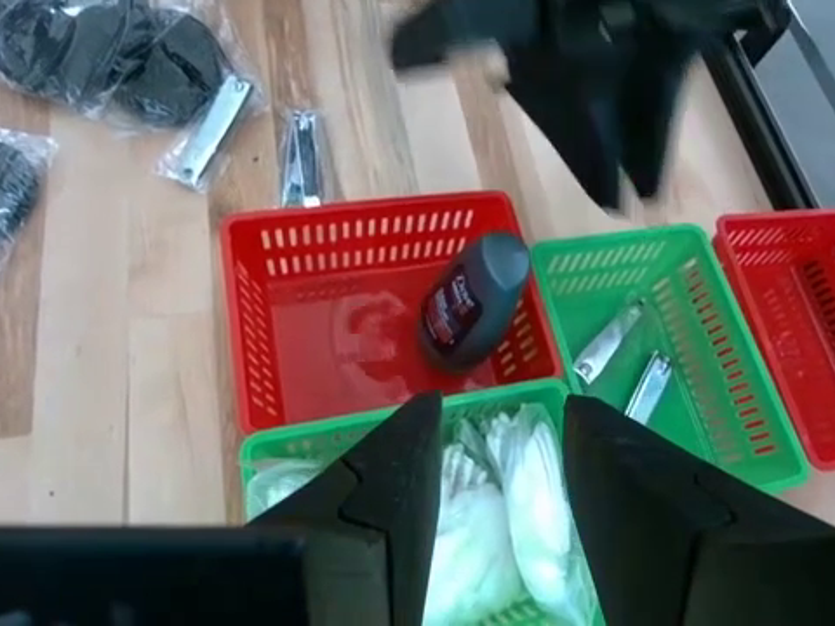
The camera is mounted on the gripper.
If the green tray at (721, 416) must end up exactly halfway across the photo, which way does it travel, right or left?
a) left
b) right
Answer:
a)
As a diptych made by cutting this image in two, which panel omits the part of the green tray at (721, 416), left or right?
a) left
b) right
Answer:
a)
